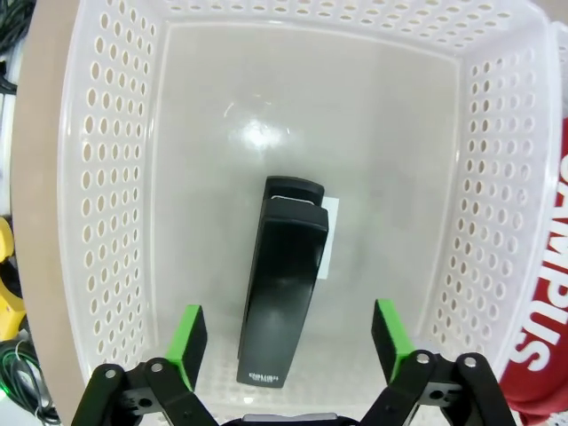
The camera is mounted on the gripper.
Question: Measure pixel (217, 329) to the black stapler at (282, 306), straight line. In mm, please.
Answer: 74 mm

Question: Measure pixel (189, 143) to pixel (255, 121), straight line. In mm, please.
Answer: 40 mm

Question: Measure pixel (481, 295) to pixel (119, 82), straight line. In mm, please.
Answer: 219 mm

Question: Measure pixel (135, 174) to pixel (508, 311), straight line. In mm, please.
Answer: 211 mm

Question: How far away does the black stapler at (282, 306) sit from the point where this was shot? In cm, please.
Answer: 14.8 cm

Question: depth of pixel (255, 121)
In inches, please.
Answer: 6.9 in

